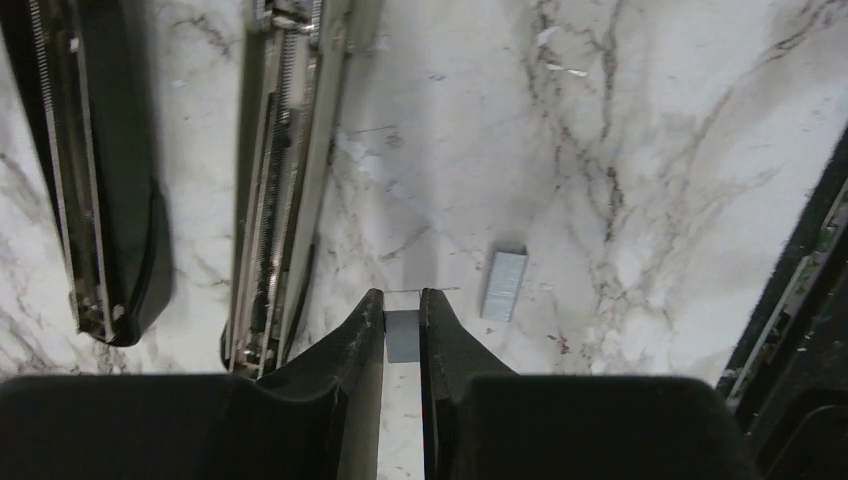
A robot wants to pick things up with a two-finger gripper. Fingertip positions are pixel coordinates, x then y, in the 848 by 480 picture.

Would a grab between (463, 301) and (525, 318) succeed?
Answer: Yes

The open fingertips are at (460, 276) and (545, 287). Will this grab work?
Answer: Yes

